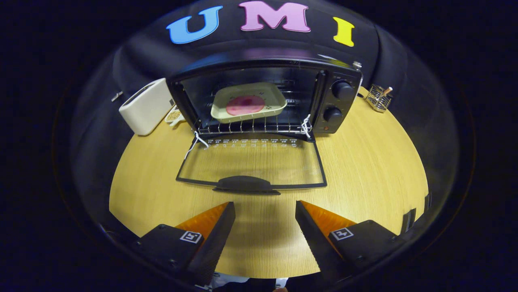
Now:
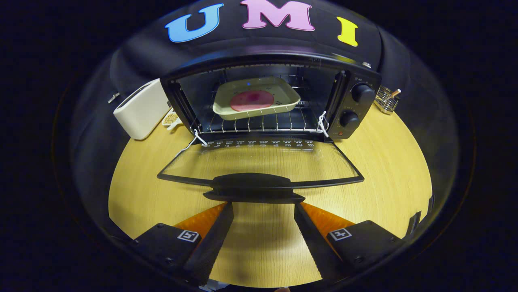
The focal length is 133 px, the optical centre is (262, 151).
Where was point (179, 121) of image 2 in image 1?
[181, 118]
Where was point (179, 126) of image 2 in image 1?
[181, 123]
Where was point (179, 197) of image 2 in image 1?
[180, 186]
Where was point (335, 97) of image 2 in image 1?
[318, 96]
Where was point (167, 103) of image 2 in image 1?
[170, 101]
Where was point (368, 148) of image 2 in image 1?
[356, 143]
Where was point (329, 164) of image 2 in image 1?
[315, 157]
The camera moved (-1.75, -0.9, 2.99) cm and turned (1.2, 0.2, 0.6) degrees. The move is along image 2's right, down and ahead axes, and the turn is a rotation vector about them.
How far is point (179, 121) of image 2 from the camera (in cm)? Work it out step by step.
In image 1: (181, 118)
Lens distortion: too large to triangulate
Estimated depth ≈ 30.6 cm
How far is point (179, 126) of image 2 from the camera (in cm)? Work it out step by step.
In image 1: (181, 123)
Lens distortion: too large to triangulate
Estimated depth ≈ 30.8 cm
